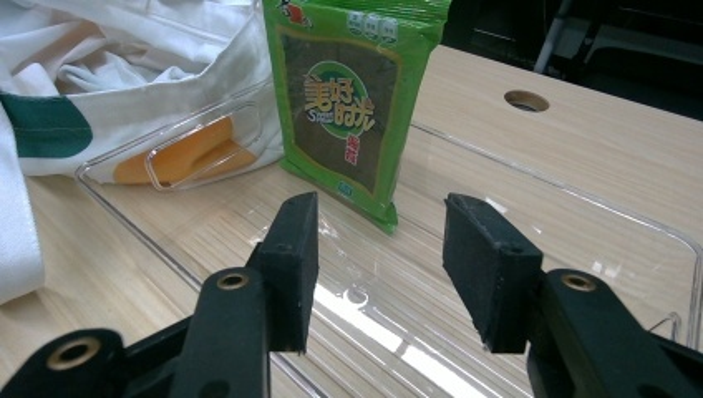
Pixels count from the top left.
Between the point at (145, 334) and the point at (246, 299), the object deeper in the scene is the point at (145, 334).
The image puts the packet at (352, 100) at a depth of 212 millimetres.
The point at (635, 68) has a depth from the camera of 916 millimetres.
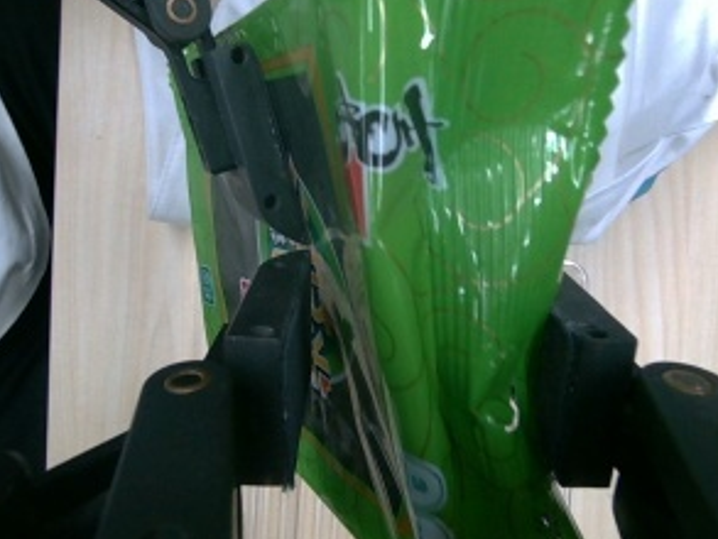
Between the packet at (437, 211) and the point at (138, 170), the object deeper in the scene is the point at (138, 170).
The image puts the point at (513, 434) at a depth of 82 millimetres.
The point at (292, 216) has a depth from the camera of 105 millimetres.
